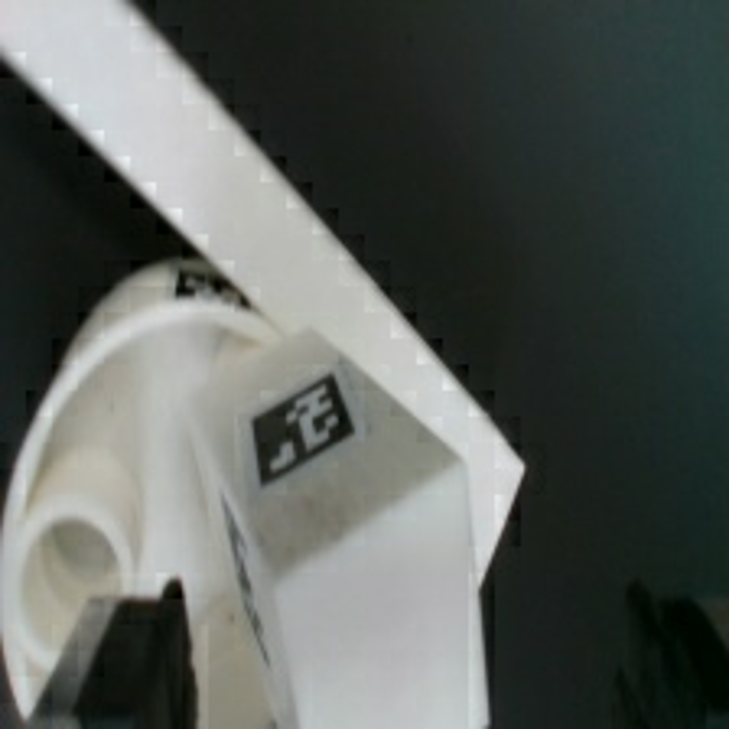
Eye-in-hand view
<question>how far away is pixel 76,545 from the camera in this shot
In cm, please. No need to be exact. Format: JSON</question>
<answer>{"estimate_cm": 17}</answer>
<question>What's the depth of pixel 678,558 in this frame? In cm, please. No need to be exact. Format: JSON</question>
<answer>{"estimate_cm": 24}</answer>
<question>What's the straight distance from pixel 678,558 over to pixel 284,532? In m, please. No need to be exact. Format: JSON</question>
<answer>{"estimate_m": 0.23}</answer>
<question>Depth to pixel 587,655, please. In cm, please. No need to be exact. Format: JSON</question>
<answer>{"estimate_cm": 24}</answer>
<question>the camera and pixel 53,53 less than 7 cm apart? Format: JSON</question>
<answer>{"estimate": false}</answer>
